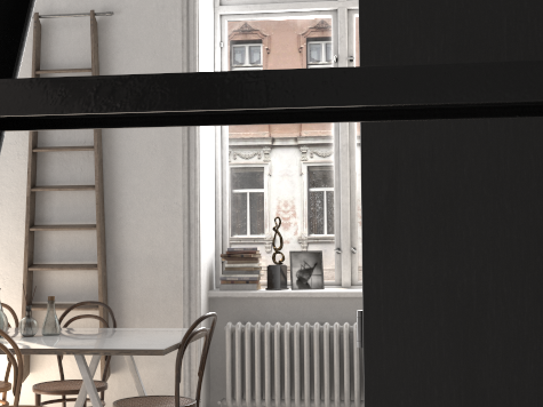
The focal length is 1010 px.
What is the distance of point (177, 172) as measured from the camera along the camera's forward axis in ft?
21.4

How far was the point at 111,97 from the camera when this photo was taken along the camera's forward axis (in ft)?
1.94

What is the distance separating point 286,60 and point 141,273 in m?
1.78

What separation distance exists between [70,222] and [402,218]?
565cm

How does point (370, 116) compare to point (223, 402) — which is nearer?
point (370, 116)

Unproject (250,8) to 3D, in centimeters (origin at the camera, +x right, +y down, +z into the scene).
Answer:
(-14, -135, 697)

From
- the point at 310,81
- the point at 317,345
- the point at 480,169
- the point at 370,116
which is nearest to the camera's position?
the point at 310,81

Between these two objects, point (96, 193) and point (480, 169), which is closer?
point (480, 169)

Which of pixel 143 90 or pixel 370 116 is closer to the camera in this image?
pixel 143 90

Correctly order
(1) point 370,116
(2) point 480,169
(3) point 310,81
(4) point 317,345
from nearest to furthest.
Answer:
(3) point 310,81 < (1) point 370,116 < (2) point 480,169 < (4) point 317,345

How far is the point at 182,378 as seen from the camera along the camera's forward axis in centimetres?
649

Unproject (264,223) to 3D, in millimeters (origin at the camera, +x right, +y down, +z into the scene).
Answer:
(-47, 136, 6960)

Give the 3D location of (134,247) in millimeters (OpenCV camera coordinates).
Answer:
(-887, 284, 6559)

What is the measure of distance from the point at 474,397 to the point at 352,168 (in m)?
5.74

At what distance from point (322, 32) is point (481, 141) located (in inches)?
232

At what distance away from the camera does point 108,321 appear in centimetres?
655

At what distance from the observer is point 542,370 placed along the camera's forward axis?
3.75ft

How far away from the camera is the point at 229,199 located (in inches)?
276

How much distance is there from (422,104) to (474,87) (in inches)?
1.2

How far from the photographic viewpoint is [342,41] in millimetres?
6873

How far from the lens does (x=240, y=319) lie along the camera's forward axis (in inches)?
265

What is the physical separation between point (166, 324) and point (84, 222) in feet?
2.81

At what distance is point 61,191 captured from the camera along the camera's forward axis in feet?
21.8
